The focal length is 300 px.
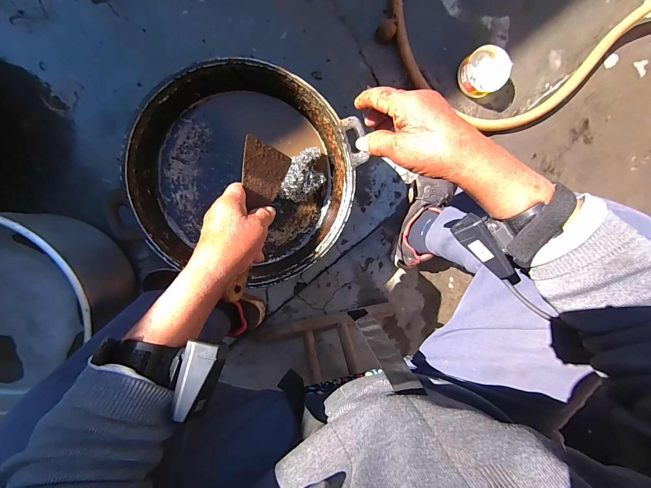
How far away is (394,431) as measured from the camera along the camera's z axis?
234 mm

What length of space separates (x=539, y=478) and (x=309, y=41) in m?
0.818

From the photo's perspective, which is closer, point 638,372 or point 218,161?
point 638,372

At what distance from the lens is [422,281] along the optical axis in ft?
2.588

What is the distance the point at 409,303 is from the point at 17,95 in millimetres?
1009

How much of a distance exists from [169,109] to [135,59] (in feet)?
0.871

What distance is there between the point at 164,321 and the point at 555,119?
993 millimetres

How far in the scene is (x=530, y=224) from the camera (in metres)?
0.260

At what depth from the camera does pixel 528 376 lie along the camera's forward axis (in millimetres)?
347

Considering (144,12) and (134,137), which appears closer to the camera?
(134,137)

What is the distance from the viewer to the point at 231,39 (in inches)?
26.66

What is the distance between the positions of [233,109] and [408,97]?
1.302 feet

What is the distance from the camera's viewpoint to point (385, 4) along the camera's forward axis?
724mm

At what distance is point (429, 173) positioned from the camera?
288mm

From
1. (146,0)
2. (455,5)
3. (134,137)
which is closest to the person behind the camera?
(134,137)

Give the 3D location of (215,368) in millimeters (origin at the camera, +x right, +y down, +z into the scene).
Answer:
(-99, 112, 268)

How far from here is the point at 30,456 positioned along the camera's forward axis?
0.216 m

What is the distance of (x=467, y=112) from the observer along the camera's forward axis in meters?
0.776

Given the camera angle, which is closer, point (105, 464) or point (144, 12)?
point (105, 464)

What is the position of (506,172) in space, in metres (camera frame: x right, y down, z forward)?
(0.157, -0.062, 0.259)

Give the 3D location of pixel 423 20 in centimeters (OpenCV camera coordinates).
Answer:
(24.0, -54.8, 73.2)

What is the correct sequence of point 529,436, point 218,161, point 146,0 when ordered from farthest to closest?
1. point 146,0
2. point 218,161
3. point 529,436

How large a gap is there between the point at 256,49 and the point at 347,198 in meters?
0.433
